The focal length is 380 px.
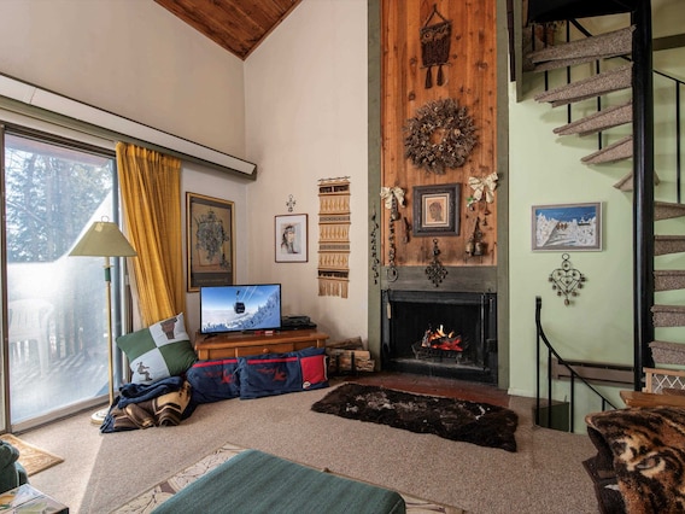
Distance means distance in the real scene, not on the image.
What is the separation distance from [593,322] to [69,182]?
14.9 ft

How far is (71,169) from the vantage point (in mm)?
3021

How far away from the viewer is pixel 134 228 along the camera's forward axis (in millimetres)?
3274

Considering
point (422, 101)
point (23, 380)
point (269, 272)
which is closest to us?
point (23, 380)

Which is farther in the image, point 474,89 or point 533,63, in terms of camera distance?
point 474,89

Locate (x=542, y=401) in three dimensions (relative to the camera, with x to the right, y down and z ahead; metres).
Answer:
(1.76, 1.27, 3.39)

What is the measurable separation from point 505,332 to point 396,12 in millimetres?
3515

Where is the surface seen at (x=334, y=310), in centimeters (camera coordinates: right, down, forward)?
(-10, 63, 439)

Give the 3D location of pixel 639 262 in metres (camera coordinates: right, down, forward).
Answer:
(1.84, 0.03, 2.39)

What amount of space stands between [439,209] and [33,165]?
3.51 meters

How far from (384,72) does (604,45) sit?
2074 millimetres

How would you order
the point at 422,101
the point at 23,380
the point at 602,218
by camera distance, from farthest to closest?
the point at 422,101, the point at 602,218, the point at 23,380

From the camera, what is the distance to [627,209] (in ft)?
10.4

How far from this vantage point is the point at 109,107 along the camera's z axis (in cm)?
317

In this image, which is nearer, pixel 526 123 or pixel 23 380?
pixel 23 380

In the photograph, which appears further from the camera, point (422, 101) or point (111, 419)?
point (422, 101)

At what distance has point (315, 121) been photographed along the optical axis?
448 centimetres

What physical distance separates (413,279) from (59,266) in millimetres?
3173

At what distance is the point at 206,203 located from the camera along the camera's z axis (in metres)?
4.24

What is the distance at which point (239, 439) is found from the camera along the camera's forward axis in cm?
257

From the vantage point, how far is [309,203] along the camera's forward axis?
4516 mm

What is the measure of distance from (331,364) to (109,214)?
2.55 meters

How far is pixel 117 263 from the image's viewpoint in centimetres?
334
